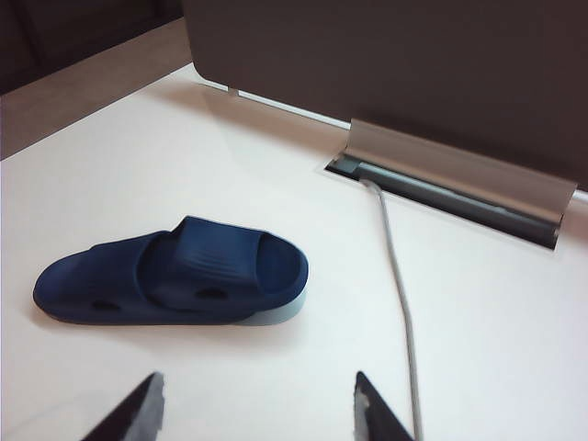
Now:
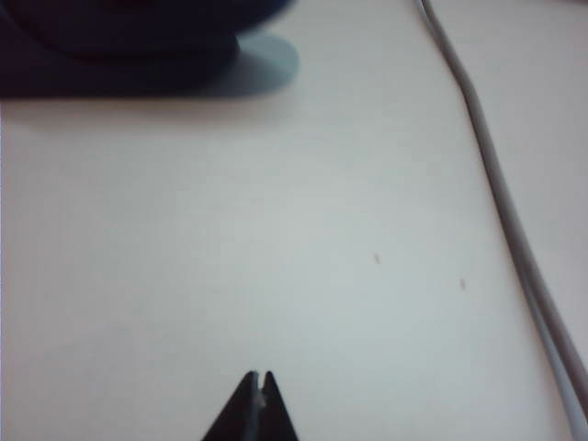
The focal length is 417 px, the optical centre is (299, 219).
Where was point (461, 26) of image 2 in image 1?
[413, 254]
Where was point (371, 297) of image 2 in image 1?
out of view
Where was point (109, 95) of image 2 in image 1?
[192, 323]
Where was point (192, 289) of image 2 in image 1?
out of view
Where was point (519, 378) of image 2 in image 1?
out of view
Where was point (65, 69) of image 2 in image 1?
[168, 314]
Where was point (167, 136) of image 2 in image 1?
[227, 359]
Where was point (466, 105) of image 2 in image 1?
[407, 333]
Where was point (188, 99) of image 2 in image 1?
[238, 326]
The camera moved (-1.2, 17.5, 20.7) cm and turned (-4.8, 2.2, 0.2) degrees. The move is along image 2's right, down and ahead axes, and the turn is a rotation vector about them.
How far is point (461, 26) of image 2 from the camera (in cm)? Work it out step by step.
In image 1: (413, 254)
Lens distortion: small
With the camera's turn undone = (413, 254) rotated by (4.8, -2.2, -0.2) degrees = (396, 218)
Disparity in y = 218 - 26 = 192 px
Pixels from centre = 218 - 219 = -1 px
Depth = (focal length × move down - pixels from centre × move ahead) / disparity = (417 × 17.5 - (-1) × 20.7) / 192 = (7297.5 - (-20.7)) / 192 = 7318.2 / 192 = 38.1 cm
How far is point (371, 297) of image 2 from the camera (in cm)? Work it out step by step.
In image 1: out of view, so can't triangulate
Depth by eye ≈ 19.6 cm
